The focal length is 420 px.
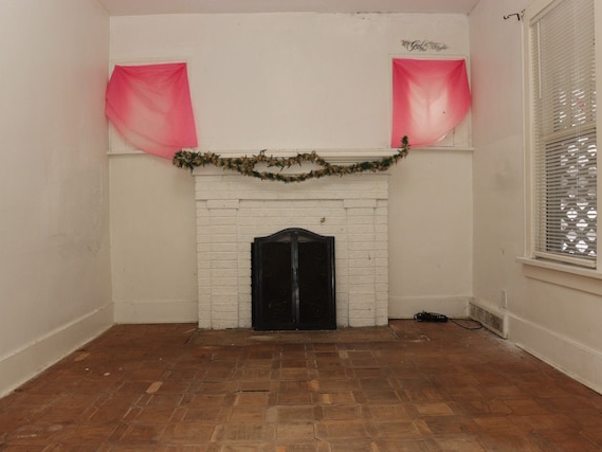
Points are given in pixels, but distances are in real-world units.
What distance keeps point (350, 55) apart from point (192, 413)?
3980 millimetres

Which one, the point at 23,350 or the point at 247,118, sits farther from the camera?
the point at 247,118

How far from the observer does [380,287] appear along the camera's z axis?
4571 mm

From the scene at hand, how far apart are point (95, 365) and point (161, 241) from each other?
1652 mm

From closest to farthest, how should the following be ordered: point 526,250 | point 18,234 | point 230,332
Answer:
1. point 18,234
2. point 526,250
3. point 230,332

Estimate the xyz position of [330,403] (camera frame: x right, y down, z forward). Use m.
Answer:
(0.19, 1.15, 2.69)

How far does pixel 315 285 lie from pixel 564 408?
7.93 ft

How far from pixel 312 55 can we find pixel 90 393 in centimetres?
394

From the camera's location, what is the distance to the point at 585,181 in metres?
2.98

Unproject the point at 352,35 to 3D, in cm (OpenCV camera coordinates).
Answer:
(59, -217, 475)

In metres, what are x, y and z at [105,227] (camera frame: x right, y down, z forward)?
(-2.16, 0.01, 4.61)

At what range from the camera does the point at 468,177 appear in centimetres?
484

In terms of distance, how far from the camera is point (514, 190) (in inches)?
153

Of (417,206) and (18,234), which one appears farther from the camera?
(417,206)

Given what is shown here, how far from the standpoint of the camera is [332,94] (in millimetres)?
4753

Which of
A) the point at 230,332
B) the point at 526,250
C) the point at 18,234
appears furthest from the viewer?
the point at 230,332

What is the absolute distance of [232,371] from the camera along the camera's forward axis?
3303 millimetres

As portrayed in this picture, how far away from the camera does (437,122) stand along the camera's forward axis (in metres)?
4.71

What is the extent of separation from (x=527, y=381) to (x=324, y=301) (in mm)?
2010

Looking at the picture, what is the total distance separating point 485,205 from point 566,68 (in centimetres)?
166

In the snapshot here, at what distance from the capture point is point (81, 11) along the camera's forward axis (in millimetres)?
4117

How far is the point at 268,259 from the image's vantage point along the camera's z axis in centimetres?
446
